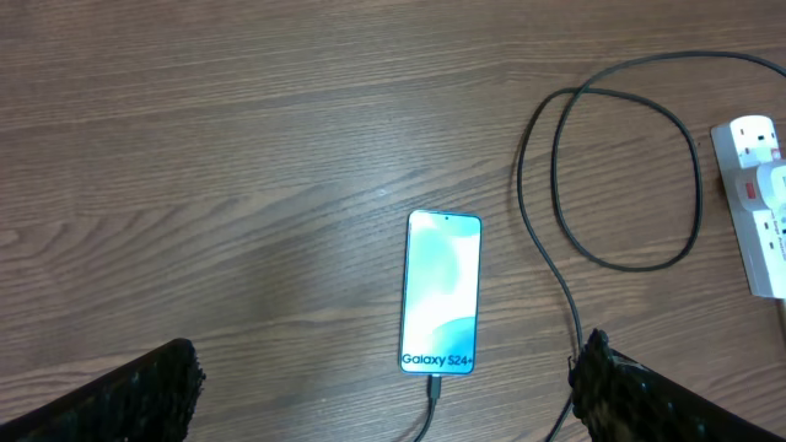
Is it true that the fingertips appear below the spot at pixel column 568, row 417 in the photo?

no

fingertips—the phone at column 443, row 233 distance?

0.31 m

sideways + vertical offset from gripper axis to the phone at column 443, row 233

0.05 m right, then 0.11 m down

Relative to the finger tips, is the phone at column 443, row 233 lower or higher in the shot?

higher

